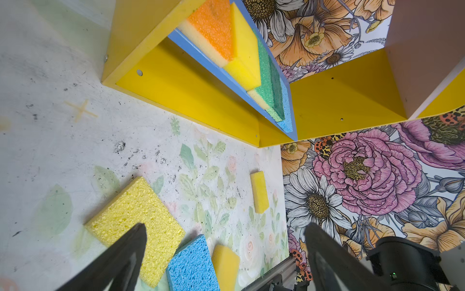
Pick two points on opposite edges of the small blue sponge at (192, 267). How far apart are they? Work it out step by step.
Real size ≈ 7.9 cm
Edges: (167, 274), (211, 262)
Size in the image = √((211 - 167)² + (274 - 262)²) = 46 px
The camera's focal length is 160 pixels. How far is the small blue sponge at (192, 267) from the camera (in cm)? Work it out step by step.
Depth = focal length · real size / size in the image = 160 · 7.9 / 46 = 27.5 cm
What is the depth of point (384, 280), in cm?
25.6
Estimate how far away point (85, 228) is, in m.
0.187
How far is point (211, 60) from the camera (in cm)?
19.2
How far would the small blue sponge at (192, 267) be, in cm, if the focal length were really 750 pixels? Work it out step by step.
Depth = focal length · real size / size in the image = 750 · 7.9 / 46 = 128.8 cm
